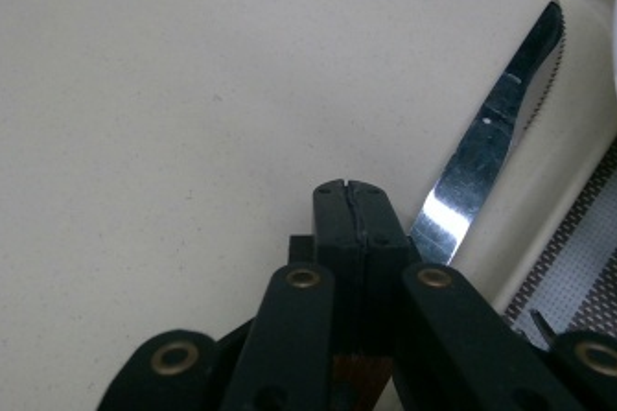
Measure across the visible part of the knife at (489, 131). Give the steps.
True span ≈ 1.4 cm
Opposite edges: (472, 121), (514, 145)
Span in the image = √((514 - 472)² + (145 - 121)²) = 48 px
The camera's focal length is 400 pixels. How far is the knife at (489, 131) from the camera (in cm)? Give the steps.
Depth = focal length · true span / span in the image = 400 · 1.4 / 48 = 11.7 cm
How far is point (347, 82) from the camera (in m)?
0.13
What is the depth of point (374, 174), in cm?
12.0
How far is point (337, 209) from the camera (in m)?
0.09
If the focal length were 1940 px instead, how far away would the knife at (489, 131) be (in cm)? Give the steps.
Depth = focal length · true span / span in the image = 1940 · 1.4 / 48 = 56.6 cm
